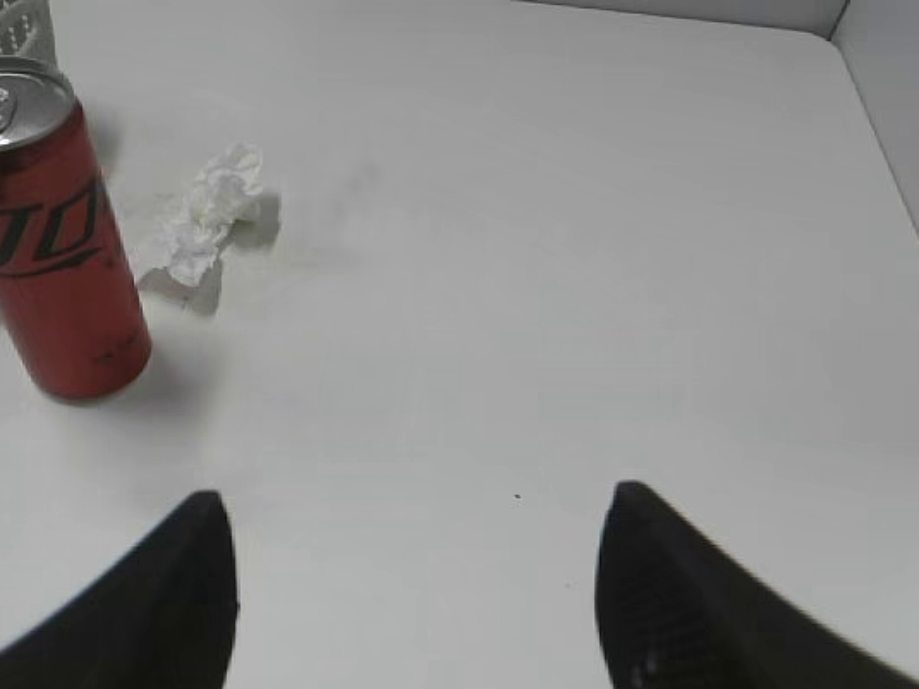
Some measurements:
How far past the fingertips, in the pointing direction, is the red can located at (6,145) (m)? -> Roughly 0.185 m.
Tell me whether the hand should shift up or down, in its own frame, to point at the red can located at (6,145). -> Up.
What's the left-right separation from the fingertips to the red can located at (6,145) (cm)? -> 13.1 cm left.
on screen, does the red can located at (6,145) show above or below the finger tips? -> Above.
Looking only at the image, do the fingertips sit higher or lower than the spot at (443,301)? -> Lower.
